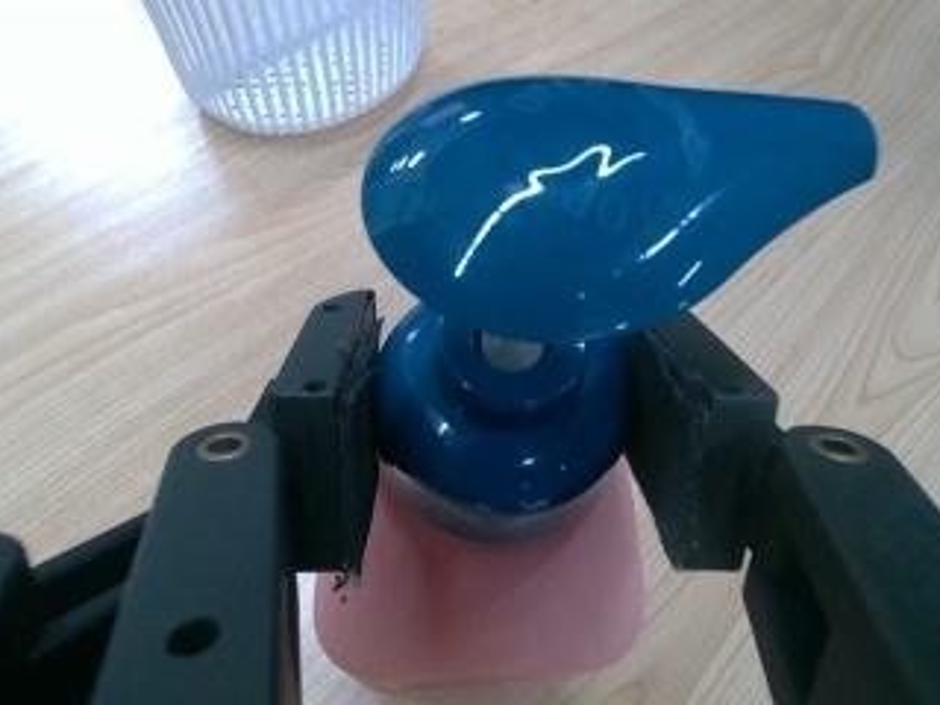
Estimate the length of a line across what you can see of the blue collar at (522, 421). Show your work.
Real span ~ 3.7 cm
Opposite edges: (380, 398), (620, 437)
Apparent span = sqrt((620 - 380)**2 + (437 - 398)**2) = 243 px
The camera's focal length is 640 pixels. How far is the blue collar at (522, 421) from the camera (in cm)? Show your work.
Depth = focal length * real span / apparent span = 640 * 3.7 / 243 = 9.7 cm
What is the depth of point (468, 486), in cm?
9.1
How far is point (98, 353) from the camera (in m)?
0.248
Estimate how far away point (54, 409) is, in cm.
23.6
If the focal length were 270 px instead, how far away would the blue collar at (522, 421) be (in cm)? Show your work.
Depth = focal length * real span / apparent span = 270 * 3.7 / 243 = 4.1 cm
